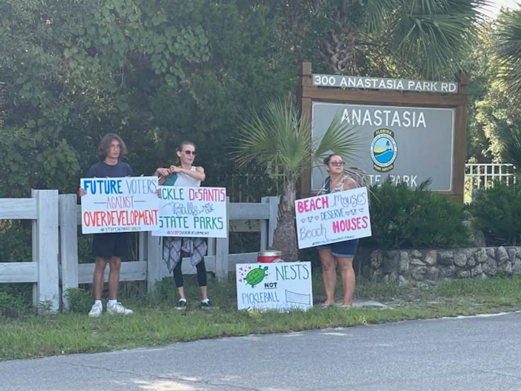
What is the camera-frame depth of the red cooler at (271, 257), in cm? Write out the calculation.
Opposite edges: (257, 256), (281, 255)
Real size parallel to the image plane ~ 27.4 cm
Apparent size = sqrt((281 - 257)**2 + (256 - 255)**2) = 24 px
Focal length ~ 780 px
Depth = focal length * real size / apparent size = 780 * 27.4 / 24 = 890.5 cm
